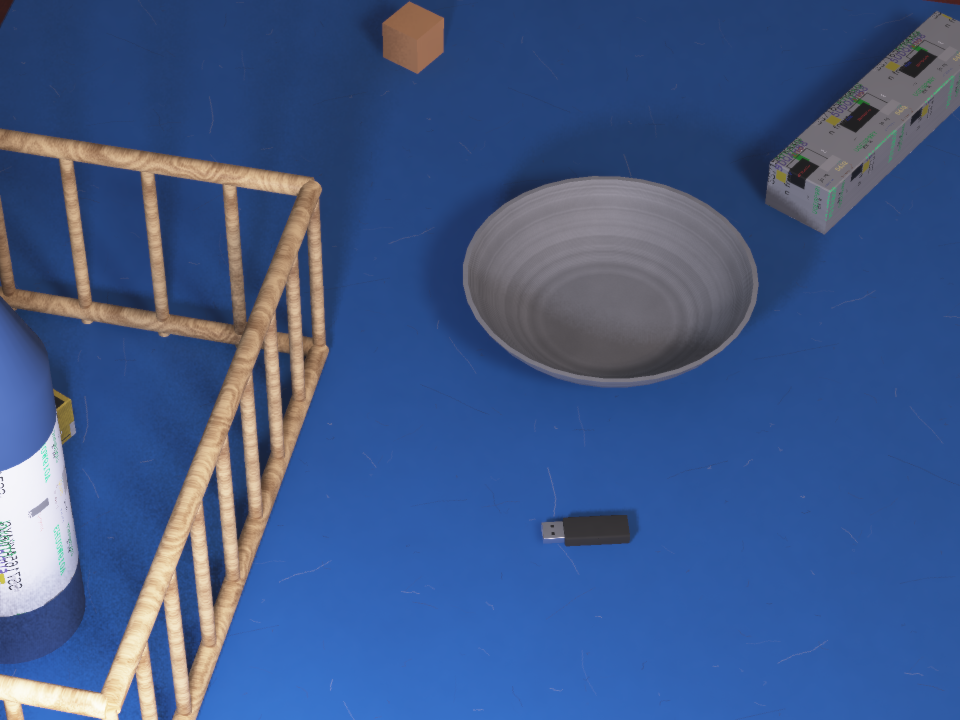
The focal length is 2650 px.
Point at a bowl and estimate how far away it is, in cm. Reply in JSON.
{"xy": [610, 280], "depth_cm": 160.3}
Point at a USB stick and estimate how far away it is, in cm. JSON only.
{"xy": [587, 530], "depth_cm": 146.1}
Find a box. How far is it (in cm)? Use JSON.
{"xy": [869, 128], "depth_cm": 165.3}
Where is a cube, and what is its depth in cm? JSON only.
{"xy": [413, 37], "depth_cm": 172.3}
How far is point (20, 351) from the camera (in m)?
1.27
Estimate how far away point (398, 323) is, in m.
1.58
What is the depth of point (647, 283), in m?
1.60
